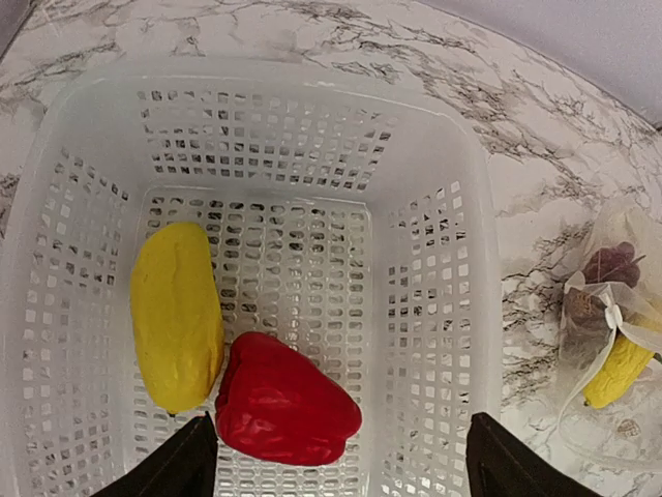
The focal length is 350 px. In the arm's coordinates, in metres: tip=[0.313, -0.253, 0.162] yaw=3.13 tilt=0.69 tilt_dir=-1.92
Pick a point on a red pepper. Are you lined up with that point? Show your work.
Red pepper: pixel (281, 413)
Where the gripper would land if it went straight down: (297, 388)
Offset right in the picture ≈ -0.009 m
Offset up in the picture ≈ -0.014 m
Picture right, in the arm's axes = (cos(yaw), sin(yaw)) = (cos(3.13), sin(3.13)) = (-1.000, 0.012)
Picture up, in the arm's axes = (-sin(yaw), cos(yaw)) = (-0.012, -1.000)
Move = offset right * picture right + offset up * picture up = -0.009 * (-1.000, 0.012) + (-0.014) * (-0.012, -1.000) = (0.009, 0.014) m
Target = tip + move = (0.313, -0.253) + (0.009, 0.014) = (0.322, -0.239) m
Distance to move = sqrt(0.009^2 + 0.014^2) = 0.017 m
Lined up (within 0.02 m)? 0.017 < 0.02, so yes
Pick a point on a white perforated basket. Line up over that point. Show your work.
White perforated basket: pixel (336, 188)
Where the gripper would land if it went straight down: (297, 388)
Offset right in the picture ≈ 0.037 m
Offset up in the picture ≈ 0.137 m
Picture right, in the arm's axes = (cos(yaw), sin(yaw)) = (cos(3.13), sin(3.13)) = (-1.000, 0.012)
Picture up, in the arm's axes = (-sin(yaw), cos(yaw)) = (-0.012, -1.000)
Move = offset right * picture right + offset up * picture up = 0.037 * (-1.000, 0.012) + 0.137 * (-0.012, -1.000) = (-0.039, -0.137) m
Target = tip + move = (0.313, -0.253) + (-0.039, -0.137) = (0.274, -0.390) m
Distance to move = sqrt((-0.039)^2 + (-0.137)^2) = 0.142 m
Lined up before the move (within 0.02 m)? 0.142 >= 0.02, so no
